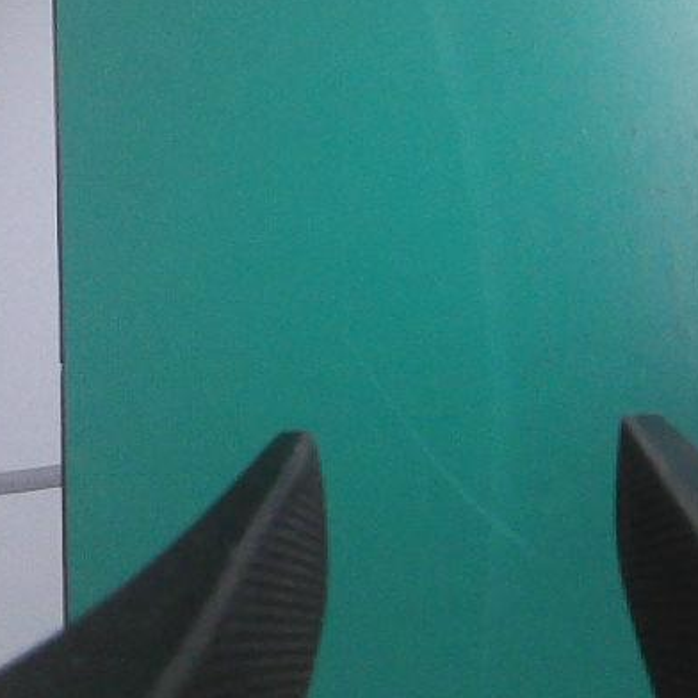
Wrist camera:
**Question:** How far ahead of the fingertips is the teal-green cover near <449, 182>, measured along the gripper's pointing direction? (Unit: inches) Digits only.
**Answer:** 9.1

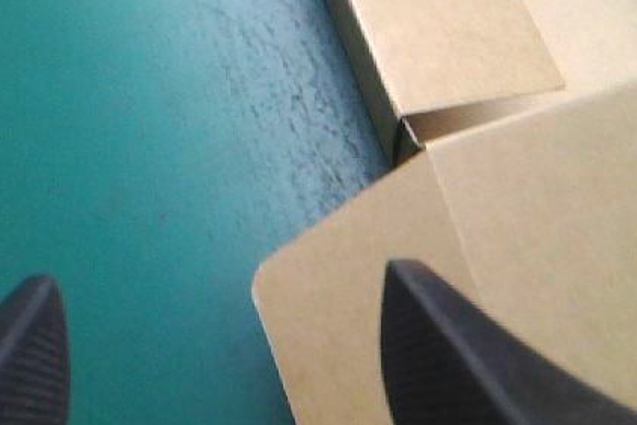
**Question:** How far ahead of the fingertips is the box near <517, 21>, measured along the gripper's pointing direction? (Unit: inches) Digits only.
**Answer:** 10.6

